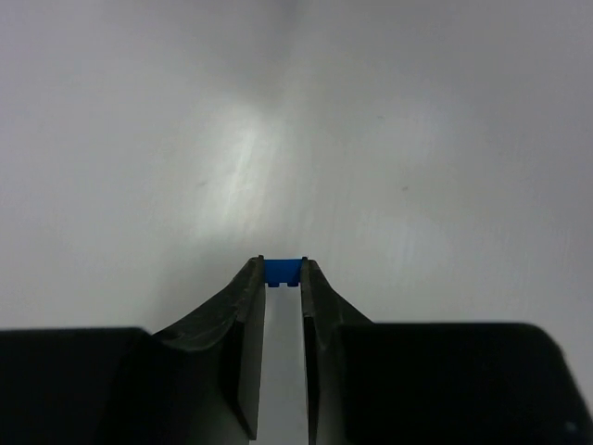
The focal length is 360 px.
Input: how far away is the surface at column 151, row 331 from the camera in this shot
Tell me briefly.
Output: The z-distance from the camera to the surface at column 151, row 331 is 17.3 centimeters.
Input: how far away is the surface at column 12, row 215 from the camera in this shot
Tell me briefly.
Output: The z-distance from the camera to the surface at column 12, row 215 is 16.7 centimeters.
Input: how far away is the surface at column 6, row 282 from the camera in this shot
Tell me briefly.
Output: The z-distance from the camera to the surface at column 6, row 282 is 16.3 centimeters.
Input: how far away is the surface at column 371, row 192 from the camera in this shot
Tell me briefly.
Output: The z-distance from the camera to the surface at column 371, row 192 is 20.0 centimeters.
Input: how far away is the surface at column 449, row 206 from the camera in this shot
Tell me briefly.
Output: The z-distance from the camera to the surface at column 449, row 206 is 20.8 centimeters.
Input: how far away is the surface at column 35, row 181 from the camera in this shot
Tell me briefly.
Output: The z-distance from the camera to the surface at column 35, row 181 is 17.0 centimeters.
